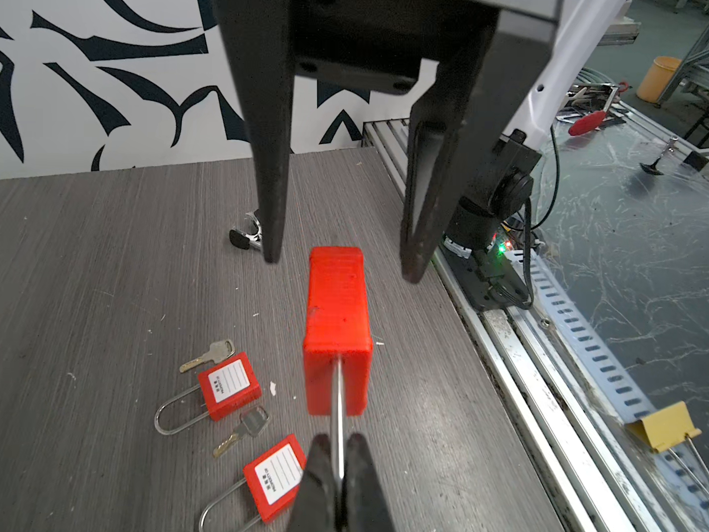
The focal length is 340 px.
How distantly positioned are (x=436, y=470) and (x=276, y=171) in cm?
27.9

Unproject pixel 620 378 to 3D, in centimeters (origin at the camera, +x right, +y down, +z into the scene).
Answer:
(26.3, 10.5, 35.0)

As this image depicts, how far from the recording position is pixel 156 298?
0.37m

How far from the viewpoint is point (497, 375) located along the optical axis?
34.7 cm

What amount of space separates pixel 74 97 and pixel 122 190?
0.16m

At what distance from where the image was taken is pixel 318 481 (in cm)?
7.4

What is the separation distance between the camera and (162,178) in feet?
1.65

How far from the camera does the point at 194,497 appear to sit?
257mm

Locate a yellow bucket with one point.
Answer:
(665, 78)

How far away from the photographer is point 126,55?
46.6 cm

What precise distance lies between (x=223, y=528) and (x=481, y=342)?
0.28 m

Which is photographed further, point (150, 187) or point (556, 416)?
point (150, 187)

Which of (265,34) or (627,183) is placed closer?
(265,34)

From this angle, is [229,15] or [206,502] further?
[206,502]

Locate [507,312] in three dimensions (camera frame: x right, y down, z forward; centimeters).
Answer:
(17.3, 5.0, 39.5)

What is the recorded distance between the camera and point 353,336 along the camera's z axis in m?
0.10

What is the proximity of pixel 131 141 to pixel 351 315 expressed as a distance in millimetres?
620

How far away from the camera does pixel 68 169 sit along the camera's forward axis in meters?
0.55
